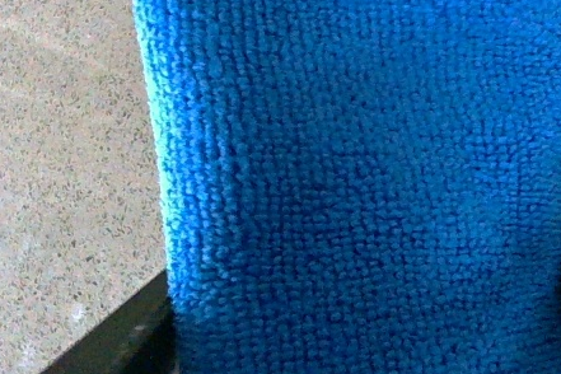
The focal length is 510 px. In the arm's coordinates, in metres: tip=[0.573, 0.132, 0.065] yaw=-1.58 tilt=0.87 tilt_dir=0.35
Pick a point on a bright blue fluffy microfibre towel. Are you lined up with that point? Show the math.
Bright blue fluffy microfibre towel: at (388, 159)
Spot straight below the gripper: (377, 267)
Error right in the picture ~ 0.008 m
Error up in the picture ~ 0.016 m
Picture right, in the arm's axes = (cos(yaw), sin(yaw)) = (cos(-1.58), sin(-1.58)) = (-0.009, -1.000)
Picture up, in the arm's axes = (-sin(yaw), cos(yaw)) = (1.000, -0.009)
Move = error right * picture right + error up * picture up = 0.008 * (-0.009, -1.000) + 0.016 * (1.000, -0.009) = (0.016, -0.008) m
Target = tip + move = (0.573, 0.132) + (0.016, -0.008) = (0.589, 0.124) m
Distance to move = sqrt(0.016**2 + (-0.008)**2) = 0.018 m
Lined up (within 0.02 m)? 0.018 < 0.02, so yes
